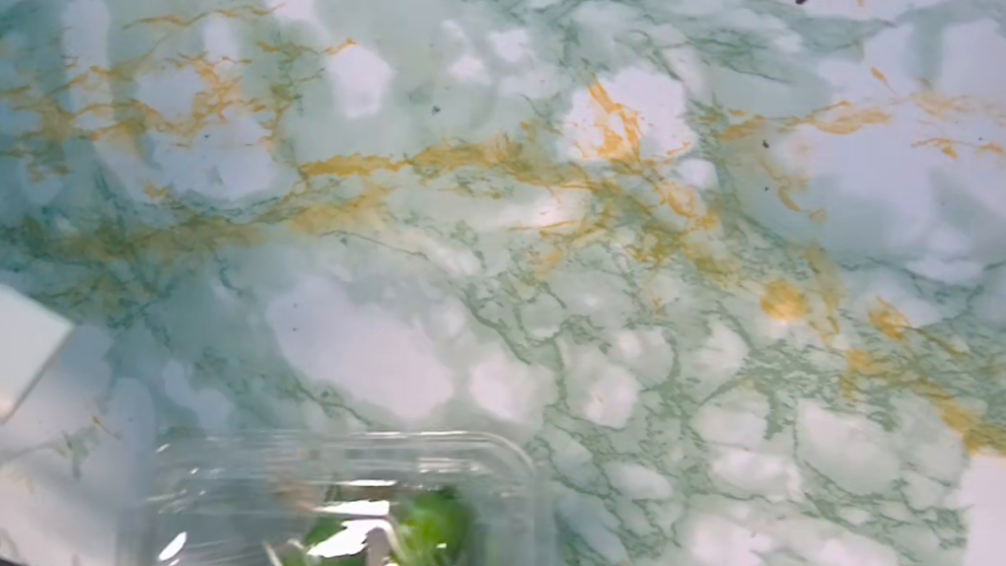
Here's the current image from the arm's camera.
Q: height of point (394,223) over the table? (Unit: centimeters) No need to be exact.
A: 0 centimeters
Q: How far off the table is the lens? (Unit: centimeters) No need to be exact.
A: 24 centimeters
